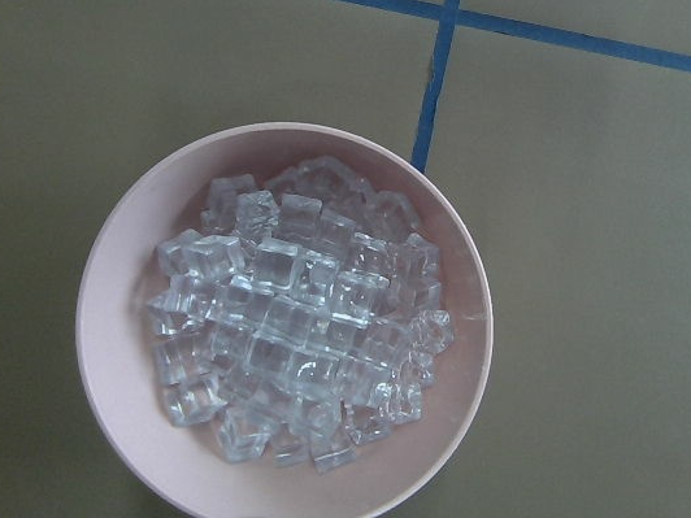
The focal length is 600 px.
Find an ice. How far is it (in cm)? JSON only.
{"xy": [194, 401], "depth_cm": 33.7}
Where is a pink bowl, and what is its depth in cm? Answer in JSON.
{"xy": [177, 462], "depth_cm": 31.6}
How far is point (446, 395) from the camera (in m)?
0.327
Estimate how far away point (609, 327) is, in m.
0.388
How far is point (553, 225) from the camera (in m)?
0.387
